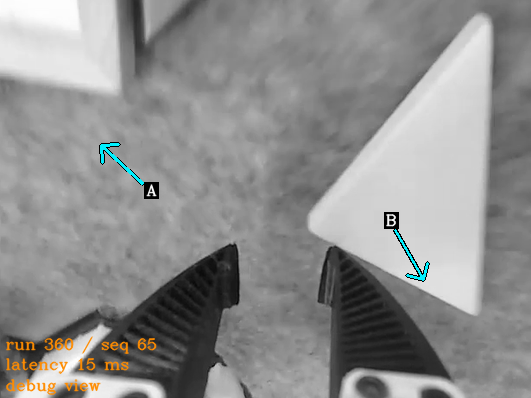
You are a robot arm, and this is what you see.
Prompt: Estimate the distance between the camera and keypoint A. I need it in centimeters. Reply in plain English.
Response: The distance from the camera to keypoint A is 12 cm.

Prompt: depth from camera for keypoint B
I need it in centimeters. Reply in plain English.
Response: By my estimate, keypoint B is 14 cm from the camera.

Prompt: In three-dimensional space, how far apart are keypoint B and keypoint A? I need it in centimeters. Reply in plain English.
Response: The direct distance between keypoint B and keypoint A works out to 11 cm.

